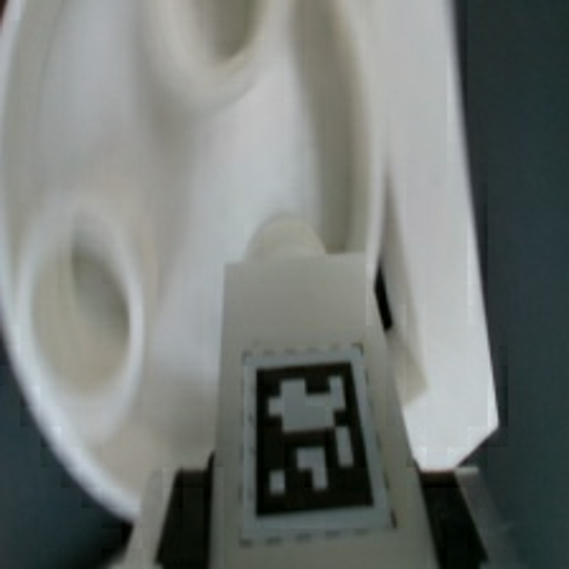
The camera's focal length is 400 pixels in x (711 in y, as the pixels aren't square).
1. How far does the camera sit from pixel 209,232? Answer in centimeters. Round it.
13cm
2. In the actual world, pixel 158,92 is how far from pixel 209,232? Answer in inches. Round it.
1in
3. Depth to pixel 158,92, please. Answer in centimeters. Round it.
12cm
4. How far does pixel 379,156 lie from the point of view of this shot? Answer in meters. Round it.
0.11m
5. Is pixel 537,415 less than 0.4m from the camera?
Yes
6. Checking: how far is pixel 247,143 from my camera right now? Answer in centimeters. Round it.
12cm
